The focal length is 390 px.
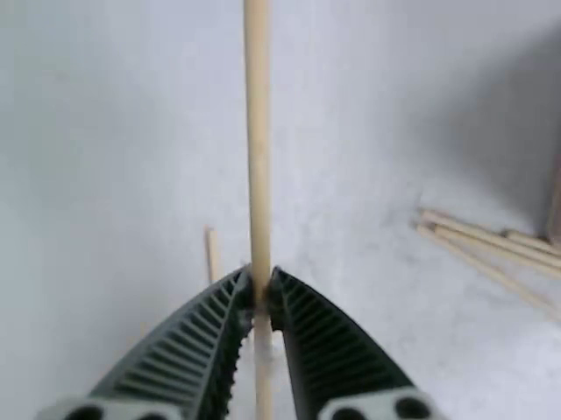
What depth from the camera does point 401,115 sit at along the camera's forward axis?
0.770ft

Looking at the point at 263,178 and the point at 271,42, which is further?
the point at 271,42

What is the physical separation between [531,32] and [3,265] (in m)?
0.38

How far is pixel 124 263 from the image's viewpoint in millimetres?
280

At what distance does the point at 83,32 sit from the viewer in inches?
10.09

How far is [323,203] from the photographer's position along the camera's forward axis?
0.828ft

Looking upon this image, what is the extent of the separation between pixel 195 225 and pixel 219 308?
166 mm

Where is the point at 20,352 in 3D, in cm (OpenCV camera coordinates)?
(-20.0, 10.9, 30.4)

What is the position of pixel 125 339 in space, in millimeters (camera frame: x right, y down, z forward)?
(-113, 93, 290)

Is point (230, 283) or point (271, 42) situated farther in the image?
point (271, 42)

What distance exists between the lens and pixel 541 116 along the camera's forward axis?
22.4 cm

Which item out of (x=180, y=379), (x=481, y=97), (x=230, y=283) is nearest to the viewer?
(x=180, y=379)

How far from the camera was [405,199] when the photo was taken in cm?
24.4

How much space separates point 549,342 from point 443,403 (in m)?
0.08

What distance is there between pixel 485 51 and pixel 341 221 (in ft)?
0.41

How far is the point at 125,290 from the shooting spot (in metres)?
0.28

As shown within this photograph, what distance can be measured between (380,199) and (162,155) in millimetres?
144

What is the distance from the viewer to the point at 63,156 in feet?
0.89

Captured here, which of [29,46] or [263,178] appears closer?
[263,178]

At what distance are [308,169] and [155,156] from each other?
0.10 m

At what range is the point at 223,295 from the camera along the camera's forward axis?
4.44 inches

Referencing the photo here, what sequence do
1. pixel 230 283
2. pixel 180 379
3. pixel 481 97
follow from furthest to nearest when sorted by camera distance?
pixel 481 97
pixel 230 283
pixel 180 379

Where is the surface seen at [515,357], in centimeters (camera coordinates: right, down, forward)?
(14.8, 9.2, 25.0)
